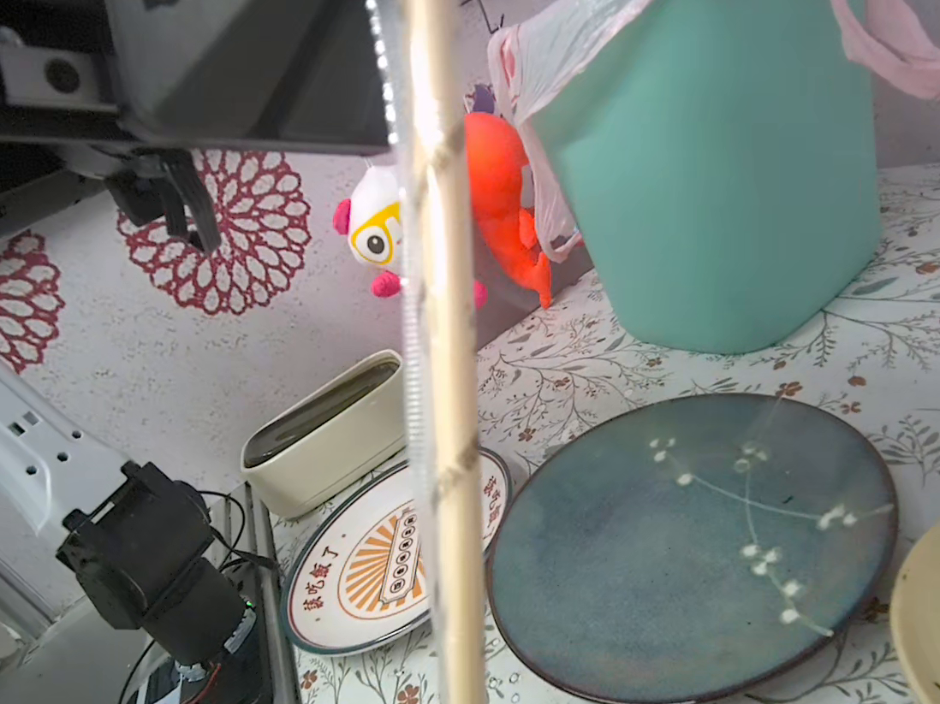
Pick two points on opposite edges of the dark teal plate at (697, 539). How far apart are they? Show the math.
Physical size ≈ 20.6 cm
Edge pixels: (505, 638), (878, 456)
Apparent size = √((878 - 505)² + (638 - 456)²) = 415 px
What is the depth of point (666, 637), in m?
0.279
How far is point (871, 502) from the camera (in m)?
0.268
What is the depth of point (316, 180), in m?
0.693
